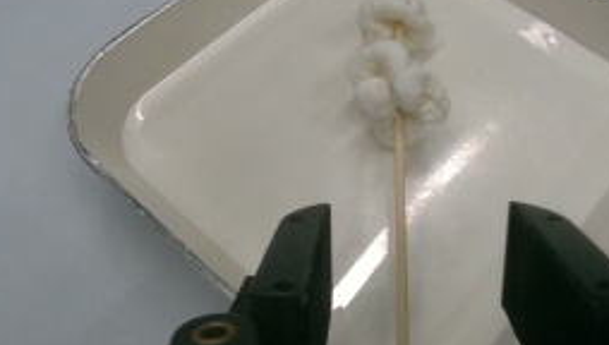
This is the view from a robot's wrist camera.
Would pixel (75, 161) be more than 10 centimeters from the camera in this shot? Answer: Yes
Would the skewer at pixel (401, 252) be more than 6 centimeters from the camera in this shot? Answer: Yes
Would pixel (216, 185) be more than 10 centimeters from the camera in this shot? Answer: Yes
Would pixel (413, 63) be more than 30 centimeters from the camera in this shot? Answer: No
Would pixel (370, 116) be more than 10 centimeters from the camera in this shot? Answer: Yes
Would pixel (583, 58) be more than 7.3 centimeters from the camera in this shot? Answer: Yes
